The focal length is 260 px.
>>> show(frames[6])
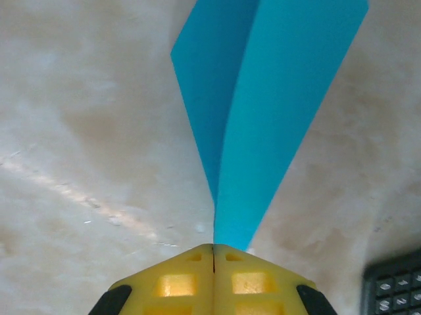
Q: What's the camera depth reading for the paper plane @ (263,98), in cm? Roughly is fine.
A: 15
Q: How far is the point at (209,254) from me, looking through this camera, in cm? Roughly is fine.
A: 8
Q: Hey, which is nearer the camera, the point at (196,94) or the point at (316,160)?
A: point at (196,94)
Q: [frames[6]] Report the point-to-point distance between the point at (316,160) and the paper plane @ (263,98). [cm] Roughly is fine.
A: 7
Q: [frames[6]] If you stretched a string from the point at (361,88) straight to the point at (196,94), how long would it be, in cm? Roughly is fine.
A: 12
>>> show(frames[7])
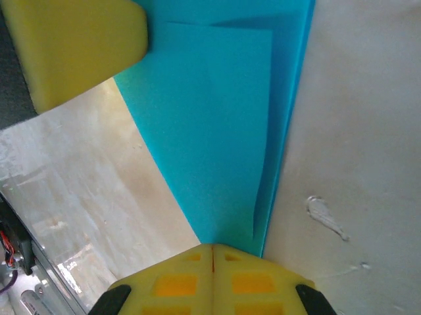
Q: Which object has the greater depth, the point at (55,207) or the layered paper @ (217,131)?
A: point at (55,207)
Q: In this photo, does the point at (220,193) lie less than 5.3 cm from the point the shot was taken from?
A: No.
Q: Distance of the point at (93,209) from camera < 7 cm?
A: No.
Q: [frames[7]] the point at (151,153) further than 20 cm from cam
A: No.
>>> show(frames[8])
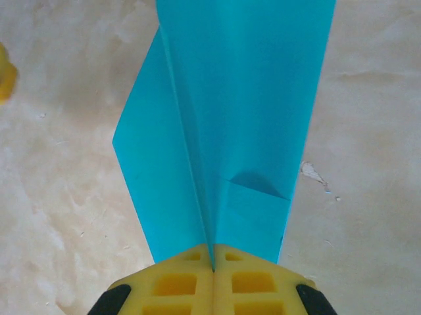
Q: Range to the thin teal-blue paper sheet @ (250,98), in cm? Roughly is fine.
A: 12
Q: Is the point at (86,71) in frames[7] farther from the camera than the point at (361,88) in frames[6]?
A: No.
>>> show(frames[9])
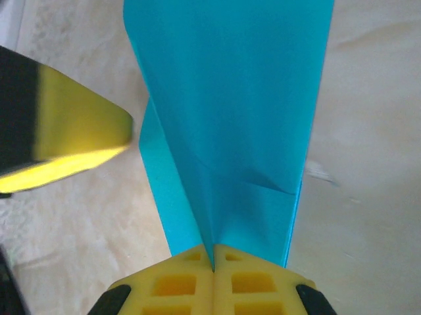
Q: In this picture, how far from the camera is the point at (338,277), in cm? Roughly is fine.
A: 8
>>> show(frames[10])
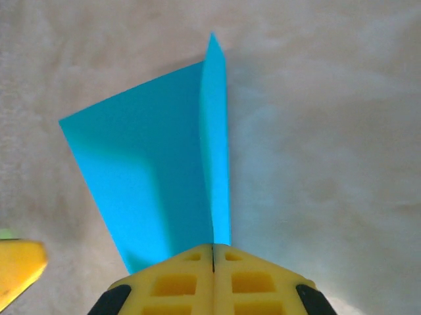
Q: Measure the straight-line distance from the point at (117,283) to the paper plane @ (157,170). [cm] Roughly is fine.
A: 5
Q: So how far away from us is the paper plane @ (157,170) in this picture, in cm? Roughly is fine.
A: 11
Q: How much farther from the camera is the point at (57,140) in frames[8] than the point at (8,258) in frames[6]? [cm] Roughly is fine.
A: 2
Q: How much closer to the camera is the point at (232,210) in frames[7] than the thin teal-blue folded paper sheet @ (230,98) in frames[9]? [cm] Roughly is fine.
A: 3
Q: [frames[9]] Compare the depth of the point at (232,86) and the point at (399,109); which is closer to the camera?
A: point at (399,109)
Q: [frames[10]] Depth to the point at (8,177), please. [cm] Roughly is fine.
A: 35
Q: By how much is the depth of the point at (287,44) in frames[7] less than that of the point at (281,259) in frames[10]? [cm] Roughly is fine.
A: 6
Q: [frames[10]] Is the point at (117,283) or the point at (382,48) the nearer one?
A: point at (117,283)
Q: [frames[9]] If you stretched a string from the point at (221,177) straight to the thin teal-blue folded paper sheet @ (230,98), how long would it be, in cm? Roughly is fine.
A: 4
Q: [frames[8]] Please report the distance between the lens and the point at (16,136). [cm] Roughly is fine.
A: 19
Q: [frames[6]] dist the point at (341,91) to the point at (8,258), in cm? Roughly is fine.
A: 23
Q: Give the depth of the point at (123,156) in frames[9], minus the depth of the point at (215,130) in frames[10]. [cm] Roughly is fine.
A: 8
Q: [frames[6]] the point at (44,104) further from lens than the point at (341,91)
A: No.
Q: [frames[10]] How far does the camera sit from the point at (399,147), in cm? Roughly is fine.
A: 9
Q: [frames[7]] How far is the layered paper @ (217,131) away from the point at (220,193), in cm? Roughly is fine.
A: 2
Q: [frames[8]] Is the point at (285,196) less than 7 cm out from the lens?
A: No.
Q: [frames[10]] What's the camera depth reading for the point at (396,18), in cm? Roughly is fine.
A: 9
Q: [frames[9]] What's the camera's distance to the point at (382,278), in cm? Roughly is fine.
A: 7
